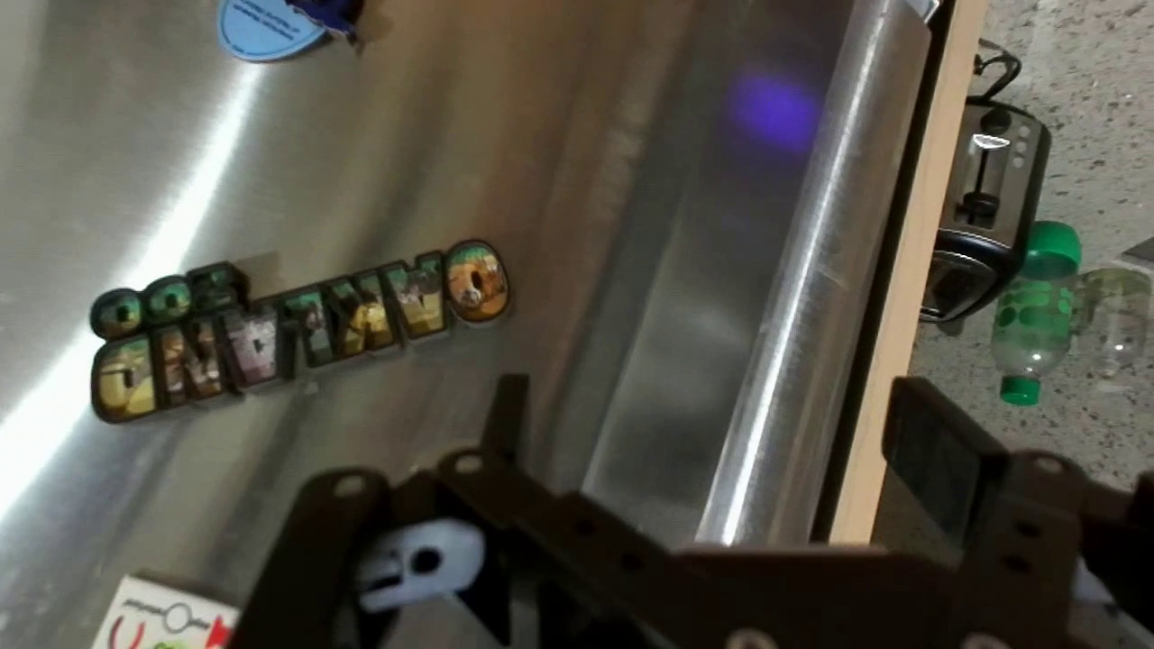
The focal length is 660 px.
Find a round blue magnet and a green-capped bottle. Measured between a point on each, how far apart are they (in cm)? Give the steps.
Round blue magnet: pixel (266, 32), depth ≈ 28.0 cm
Green-capped bottle: pixel (1035, 305), depth ≈ 91.2 cm
Offset in the image plane ≈ 76.3 cm
Depth offset = 91.2 − 28.0 = 63.2 cm
Distance = √(offset in the image plane² + depth offset²) = √(76.3² + 63.2²) = 99.1 cm
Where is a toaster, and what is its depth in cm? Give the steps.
Position in the image: (1003, 138)
Edge pixels: (965, 315), (1012, 106)
Apparent size = √((1012 − 965)² + (315 − 106)²) = 214 px
Real size ≈ 25.4 cm
Distance = focal length × real size / apparent size = 660 × 25.4 / 214 = 78.3 cm
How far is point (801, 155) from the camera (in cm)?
27.9
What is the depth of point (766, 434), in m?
0.254
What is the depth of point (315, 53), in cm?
28.2
